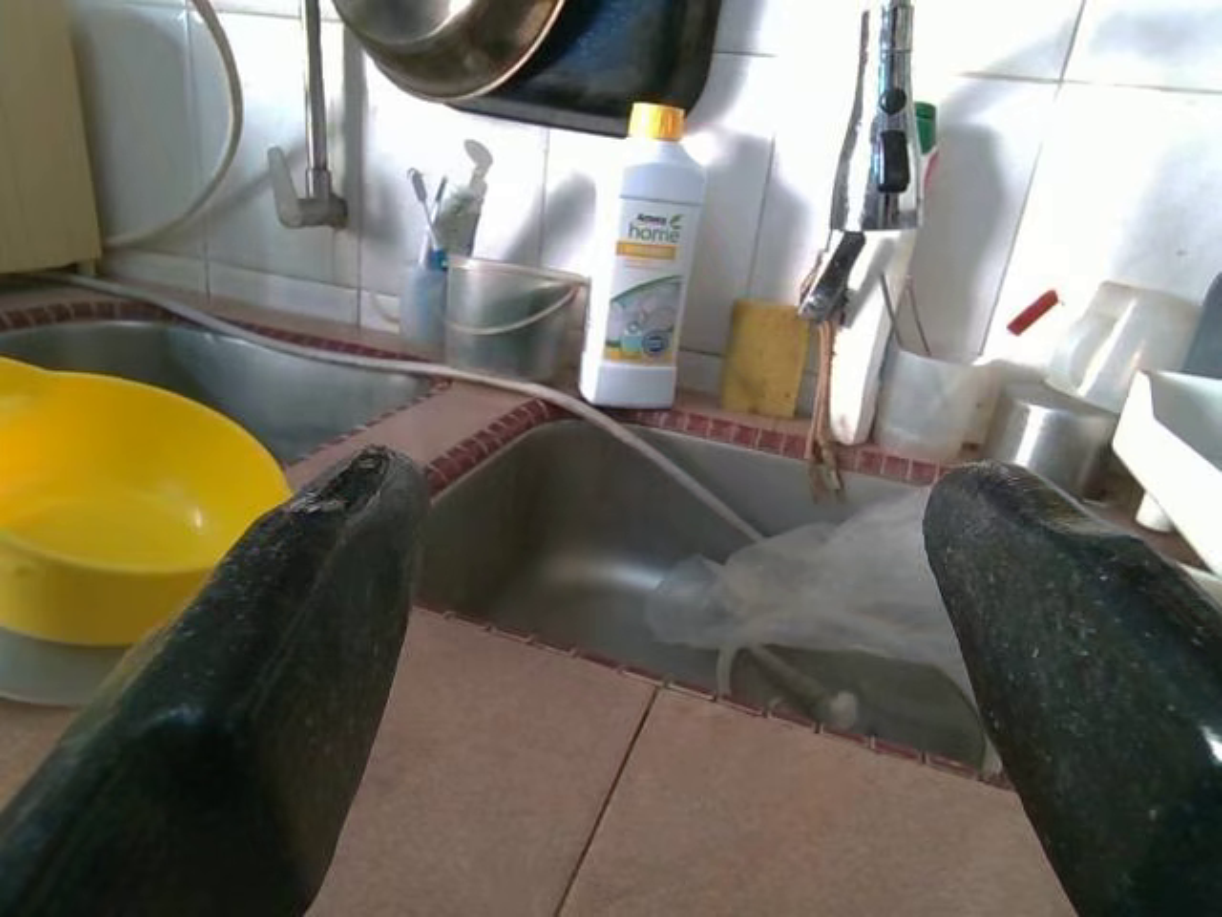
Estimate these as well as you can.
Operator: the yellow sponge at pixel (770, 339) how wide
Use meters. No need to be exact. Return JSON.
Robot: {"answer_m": 0.06}
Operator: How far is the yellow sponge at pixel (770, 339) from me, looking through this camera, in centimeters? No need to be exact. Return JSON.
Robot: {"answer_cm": 61}
